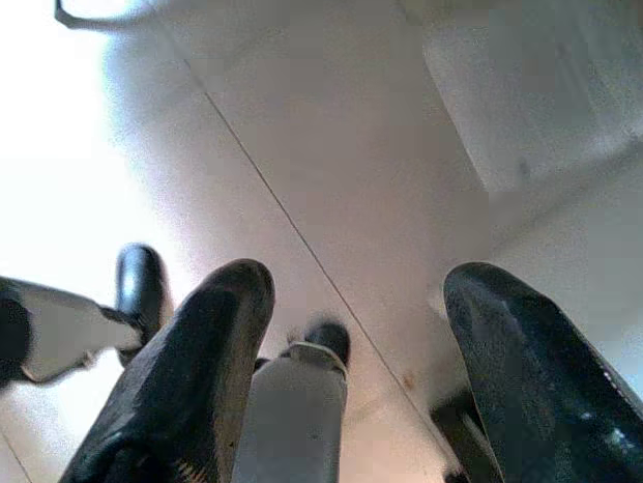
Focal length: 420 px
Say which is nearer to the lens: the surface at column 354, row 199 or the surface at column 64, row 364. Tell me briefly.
The surface at column 64, row 364, I think.
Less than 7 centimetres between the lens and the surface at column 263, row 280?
no
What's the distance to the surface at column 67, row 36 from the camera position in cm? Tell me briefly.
Close to 64.4 centimetres.
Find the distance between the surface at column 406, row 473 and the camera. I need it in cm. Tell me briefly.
Somewhere near 64.9 centimetres.
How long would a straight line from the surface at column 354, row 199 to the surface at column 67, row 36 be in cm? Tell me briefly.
The distance is about 51.1 centimetres.
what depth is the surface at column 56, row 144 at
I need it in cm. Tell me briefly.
65.2 centimetres from the camera.
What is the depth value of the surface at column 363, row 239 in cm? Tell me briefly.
It's roughly 64.4 centimetres from the lens.
